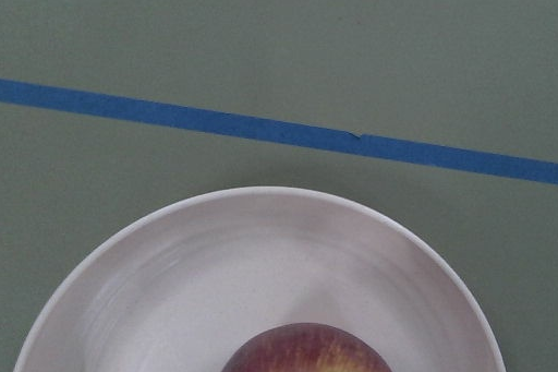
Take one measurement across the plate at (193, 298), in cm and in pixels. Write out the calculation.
Physical size ≈ 17.6 cm
Edges: (35, 323), (487, 323)
Apparent size = 487 - 35 = 452 px
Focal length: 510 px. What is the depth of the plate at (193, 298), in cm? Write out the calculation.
Distance = focal length × physical size / apparent size = 510 × 17.6 / 452 = 19.9 cm
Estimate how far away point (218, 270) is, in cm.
21.8
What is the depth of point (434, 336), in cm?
22.2
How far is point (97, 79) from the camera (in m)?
0.220
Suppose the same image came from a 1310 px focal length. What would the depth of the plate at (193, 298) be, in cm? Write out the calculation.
Distance = focal length × physical size / apparent size = 1310 × 17.6 / 452 = 51.0 cm
